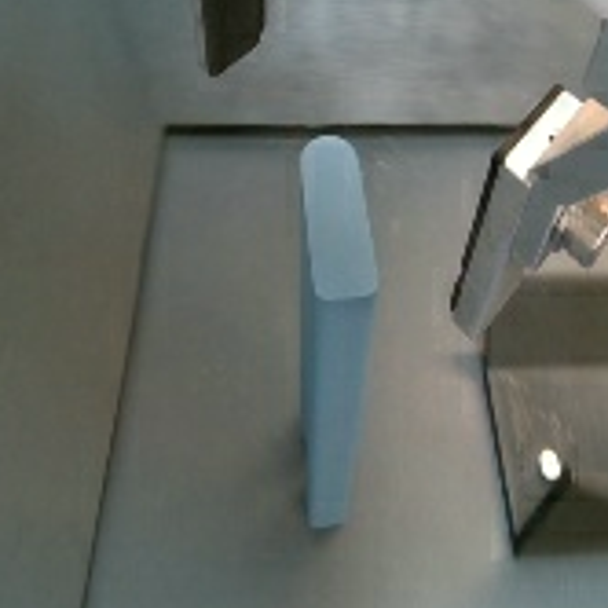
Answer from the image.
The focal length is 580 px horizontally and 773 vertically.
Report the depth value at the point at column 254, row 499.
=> Approximately 29.8 centimeters.
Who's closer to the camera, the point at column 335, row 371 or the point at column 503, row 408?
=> The point at column 335, row 371.
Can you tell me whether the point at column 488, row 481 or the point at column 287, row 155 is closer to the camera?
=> The point at column 488, row 481.
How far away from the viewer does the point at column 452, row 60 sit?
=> Approximately 39.9 centimeters.
